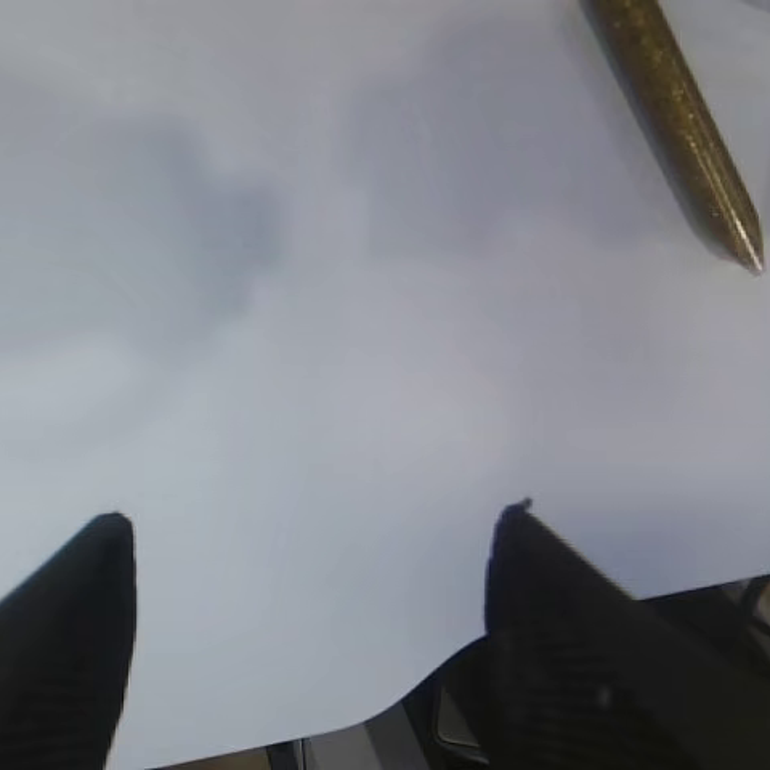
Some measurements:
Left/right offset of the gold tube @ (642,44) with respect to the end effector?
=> Right 3.4 inches
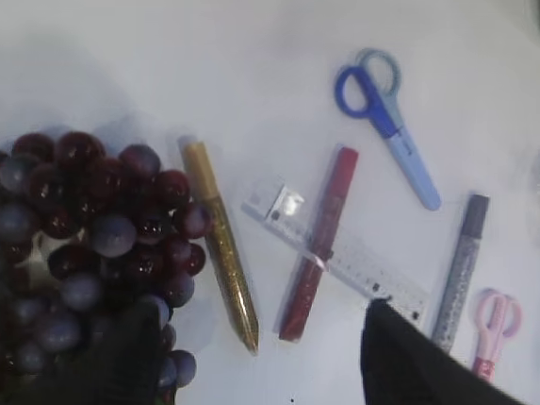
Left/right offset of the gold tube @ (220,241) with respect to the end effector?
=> Left 0.9 inches
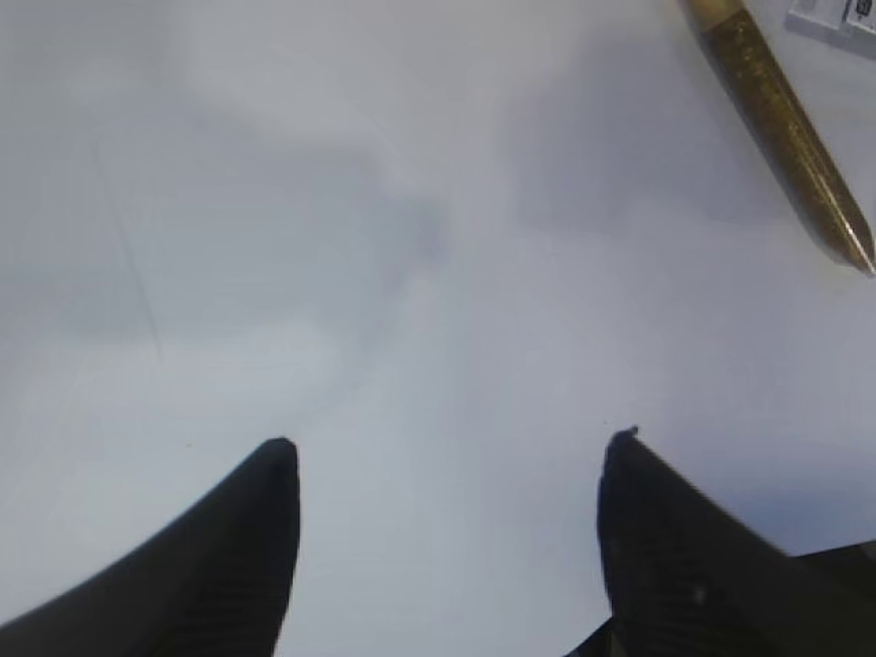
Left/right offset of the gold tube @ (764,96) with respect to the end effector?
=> Right 4.0 inches
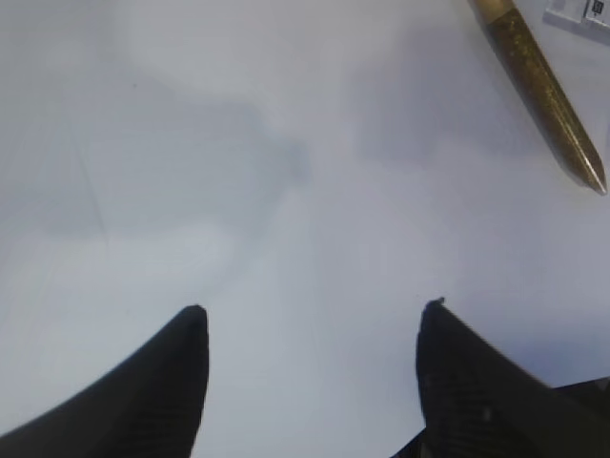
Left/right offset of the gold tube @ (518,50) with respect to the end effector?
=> Right 3.7 inches
